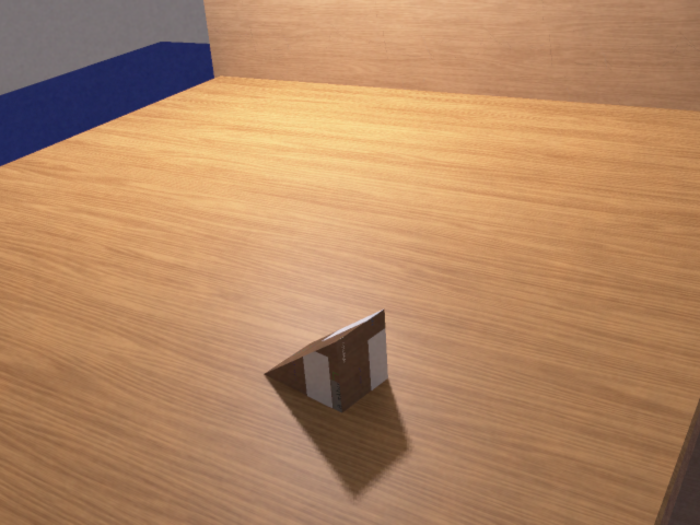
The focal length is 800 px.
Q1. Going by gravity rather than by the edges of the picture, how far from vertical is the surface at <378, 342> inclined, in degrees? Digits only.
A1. 0

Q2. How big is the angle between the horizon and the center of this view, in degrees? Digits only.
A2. 27

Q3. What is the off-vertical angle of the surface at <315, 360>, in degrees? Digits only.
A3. 0

